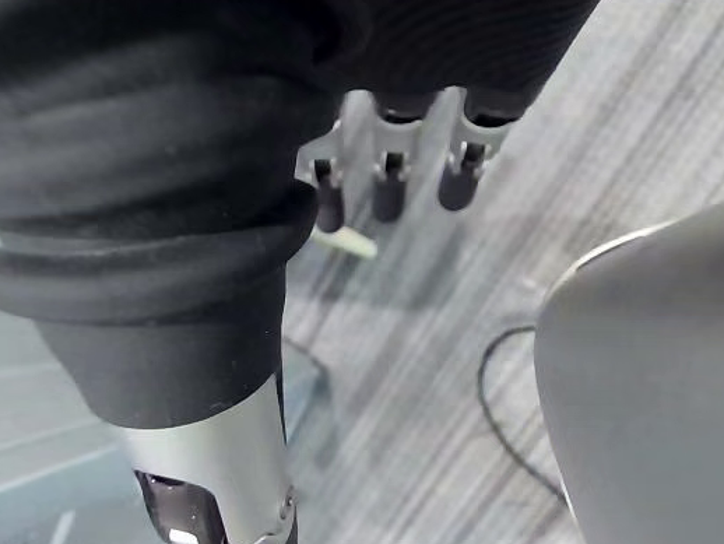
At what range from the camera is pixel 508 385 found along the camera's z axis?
1.897 ft

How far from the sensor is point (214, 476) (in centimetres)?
10.7

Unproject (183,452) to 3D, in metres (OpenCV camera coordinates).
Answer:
(-0.031, 0.031, 0.076)

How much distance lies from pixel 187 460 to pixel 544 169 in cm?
57.2

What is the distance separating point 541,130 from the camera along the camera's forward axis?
55.1cm

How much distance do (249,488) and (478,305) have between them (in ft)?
1.672

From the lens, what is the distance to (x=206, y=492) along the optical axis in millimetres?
113

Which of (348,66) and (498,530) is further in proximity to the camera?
(498,530)

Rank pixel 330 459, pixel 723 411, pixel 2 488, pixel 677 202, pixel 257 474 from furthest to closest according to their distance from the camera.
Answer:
pixel 330 459 > pixel 677 202 > pixel 2 488 > pixel 723 411 > pixel 257 474

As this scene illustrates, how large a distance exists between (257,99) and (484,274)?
0.568 metres

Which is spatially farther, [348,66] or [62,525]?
[62,525]

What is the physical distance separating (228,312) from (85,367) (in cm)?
2.3

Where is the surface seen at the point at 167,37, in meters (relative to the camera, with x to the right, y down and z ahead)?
(-0.019, -0.023, 0.042)

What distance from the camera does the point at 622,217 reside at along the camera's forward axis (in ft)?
1.694

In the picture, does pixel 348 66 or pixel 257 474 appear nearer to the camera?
pixel 348 66

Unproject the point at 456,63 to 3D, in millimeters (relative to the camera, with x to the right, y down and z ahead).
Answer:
(15, -33, 66)

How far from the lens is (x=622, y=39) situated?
20.06 inches

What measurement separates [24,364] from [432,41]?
443 mm

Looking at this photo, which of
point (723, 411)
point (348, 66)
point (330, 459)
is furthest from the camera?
point (330, 459)

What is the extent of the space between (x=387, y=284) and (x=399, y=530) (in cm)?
37.3

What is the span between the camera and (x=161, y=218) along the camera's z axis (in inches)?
2.09

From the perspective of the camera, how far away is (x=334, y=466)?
686 mm

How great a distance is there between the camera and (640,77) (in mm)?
503
